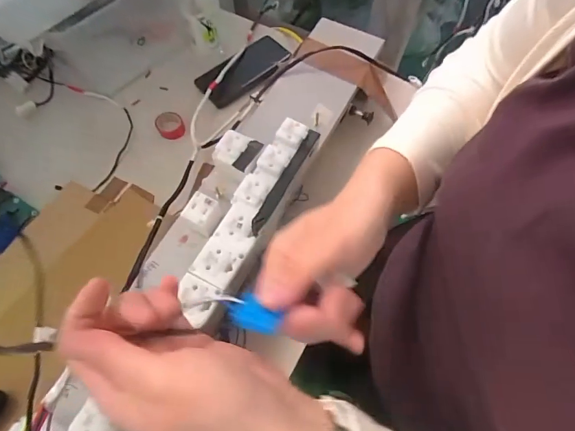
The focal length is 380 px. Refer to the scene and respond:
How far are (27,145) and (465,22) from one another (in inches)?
35.86

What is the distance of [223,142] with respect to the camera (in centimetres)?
45.7

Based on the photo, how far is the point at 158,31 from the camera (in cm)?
64.3

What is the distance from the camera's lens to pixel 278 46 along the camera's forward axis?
70.8 cm

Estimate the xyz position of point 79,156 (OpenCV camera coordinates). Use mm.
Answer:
(-351, -99, 634)

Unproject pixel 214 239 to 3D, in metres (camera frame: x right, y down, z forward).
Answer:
(-0.080, 0.027, 0.415)

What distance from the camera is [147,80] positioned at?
2.163ft

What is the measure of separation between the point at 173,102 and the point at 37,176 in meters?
0.254

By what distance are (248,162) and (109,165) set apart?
0.306 metres

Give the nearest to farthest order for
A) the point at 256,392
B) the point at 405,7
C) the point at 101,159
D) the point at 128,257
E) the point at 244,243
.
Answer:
the point at 256,392, the point at 244,243, the point at 128,257, the point at 101,159, the point at 405,7

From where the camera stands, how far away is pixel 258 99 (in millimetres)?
595

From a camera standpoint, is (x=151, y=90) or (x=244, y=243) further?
(x=151, y=90)

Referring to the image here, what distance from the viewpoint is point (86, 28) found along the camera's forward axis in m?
0.556

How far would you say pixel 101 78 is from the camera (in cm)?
62.0

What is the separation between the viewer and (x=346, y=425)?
203mm

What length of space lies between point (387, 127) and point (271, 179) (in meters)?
0.249

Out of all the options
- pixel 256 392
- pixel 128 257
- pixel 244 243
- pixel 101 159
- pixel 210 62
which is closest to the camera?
pixel 256 392

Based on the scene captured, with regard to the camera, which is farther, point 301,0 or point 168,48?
point 301,0

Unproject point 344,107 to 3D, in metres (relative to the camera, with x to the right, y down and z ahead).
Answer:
(0.086, -0.163, 0.566)

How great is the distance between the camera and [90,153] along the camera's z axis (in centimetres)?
63.6

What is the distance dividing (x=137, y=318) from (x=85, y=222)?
0.403 metres

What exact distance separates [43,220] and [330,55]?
475 mm

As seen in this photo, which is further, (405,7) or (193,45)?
(405,7)
